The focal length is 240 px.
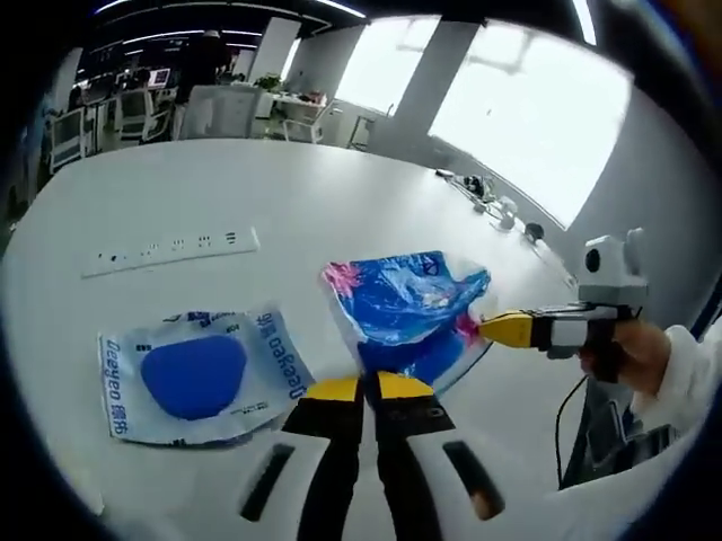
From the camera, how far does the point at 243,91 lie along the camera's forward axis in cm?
91.4

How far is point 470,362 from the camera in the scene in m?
0.171

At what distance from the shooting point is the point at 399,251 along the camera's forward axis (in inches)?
17.43

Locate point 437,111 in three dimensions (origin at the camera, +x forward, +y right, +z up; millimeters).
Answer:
(2104, 740, 1711)

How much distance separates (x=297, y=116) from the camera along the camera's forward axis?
8.780 feet

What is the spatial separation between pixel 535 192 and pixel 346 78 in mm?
3498

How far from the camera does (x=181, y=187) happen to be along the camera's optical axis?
345mm

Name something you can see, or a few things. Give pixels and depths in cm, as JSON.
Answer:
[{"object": "blue bag", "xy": [408, 307], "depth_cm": 14.5}, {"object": "flat packet", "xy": [197, 374], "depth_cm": 15.0}, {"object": "white table", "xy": [339, 192], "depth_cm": 55.1}]

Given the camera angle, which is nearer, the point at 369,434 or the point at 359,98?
the point at 369,434

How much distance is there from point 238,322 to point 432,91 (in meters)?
2.879

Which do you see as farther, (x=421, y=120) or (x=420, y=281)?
(x=421, y=120)

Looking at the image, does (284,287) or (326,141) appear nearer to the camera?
(284,287)

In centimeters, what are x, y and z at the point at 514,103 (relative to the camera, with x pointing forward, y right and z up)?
(150.8, 136.6, 154.8)

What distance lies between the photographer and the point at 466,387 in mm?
262

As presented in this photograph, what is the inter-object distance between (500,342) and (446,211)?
0.650 meters

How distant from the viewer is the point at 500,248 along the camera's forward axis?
2.319 ft

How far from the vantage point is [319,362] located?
0.746 ft

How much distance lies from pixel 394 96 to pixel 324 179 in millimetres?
2889
